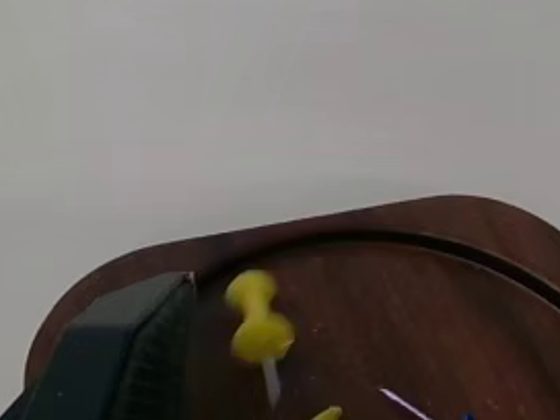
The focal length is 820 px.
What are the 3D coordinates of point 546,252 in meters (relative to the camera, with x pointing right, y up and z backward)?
(0.048, -0.008, -0.144)

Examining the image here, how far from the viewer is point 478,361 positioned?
0.429 feet

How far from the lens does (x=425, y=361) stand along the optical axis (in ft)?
0.426

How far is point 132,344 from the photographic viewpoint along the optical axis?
7.7cm

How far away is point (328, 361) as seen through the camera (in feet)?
0.418

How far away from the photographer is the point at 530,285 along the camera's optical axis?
14.0 cm

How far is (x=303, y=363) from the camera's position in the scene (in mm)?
127

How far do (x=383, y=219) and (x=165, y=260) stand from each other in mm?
39

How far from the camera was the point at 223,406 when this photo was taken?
12.0 centimetres

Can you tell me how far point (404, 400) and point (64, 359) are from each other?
0.065 meters

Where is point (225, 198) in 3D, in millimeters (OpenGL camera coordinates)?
(-10, 2, -152)

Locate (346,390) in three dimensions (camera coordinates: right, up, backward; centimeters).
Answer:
(1.0, -2.8, -12.5)

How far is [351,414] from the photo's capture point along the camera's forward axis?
4.83 inches

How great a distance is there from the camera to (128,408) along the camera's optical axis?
7.2cm
